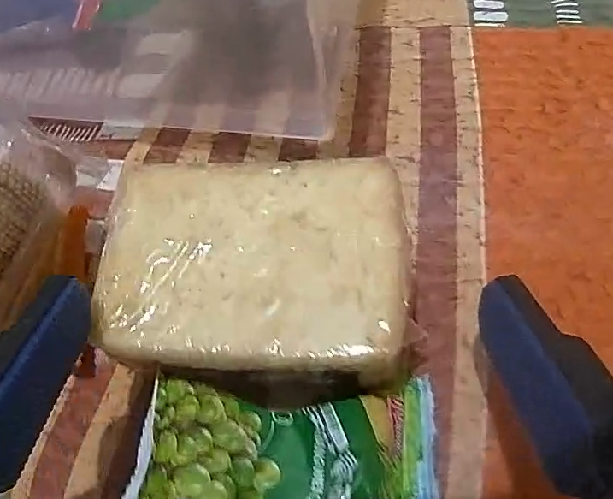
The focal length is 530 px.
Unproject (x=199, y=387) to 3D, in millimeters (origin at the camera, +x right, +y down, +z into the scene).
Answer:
(-24, 32, 117)

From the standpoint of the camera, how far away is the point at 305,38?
13.6 cm

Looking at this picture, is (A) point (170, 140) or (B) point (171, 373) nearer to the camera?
(B) point (171, 373)

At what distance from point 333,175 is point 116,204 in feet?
0.19

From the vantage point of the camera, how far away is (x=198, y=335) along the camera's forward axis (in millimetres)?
112

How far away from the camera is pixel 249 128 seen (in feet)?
0.59

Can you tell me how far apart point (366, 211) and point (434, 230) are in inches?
1.65

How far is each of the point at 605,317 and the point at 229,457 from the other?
10.5cm

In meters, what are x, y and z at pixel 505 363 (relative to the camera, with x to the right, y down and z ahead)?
(0.039, 0.024, 0.098)

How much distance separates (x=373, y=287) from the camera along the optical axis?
4.44 inches

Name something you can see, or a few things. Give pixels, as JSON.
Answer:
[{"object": "clear-wrapped rice cake block", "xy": [255, 261]}, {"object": "clear plastic bin", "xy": [144, 55]}]

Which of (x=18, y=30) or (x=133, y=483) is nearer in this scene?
(x=133, y=483)

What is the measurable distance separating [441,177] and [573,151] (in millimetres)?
48

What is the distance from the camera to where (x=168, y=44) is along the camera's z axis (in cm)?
14.7

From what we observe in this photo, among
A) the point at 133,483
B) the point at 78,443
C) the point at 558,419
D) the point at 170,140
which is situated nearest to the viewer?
the point at 558,419

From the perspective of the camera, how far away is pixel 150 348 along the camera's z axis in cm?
11.2

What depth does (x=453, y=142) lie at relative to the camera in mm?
170

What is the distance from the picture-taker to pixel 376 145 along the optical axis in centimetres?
17.4
